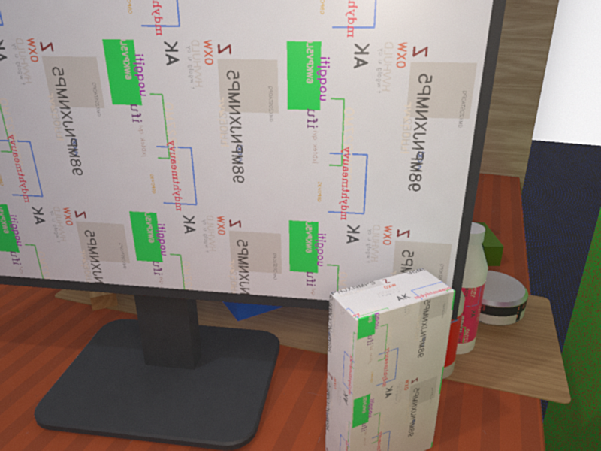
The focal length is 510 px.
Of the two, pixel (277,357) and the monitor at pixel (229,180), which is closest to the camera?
The monitor at pixel (229,180)

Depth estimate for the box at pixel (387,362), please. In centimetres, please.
39 cm

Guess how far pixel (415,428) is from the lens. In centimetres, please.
44 cm

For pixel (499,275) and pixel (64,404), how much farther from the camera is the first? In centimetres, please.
17 cm

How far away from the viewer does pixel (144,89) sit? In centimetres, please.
41 cm

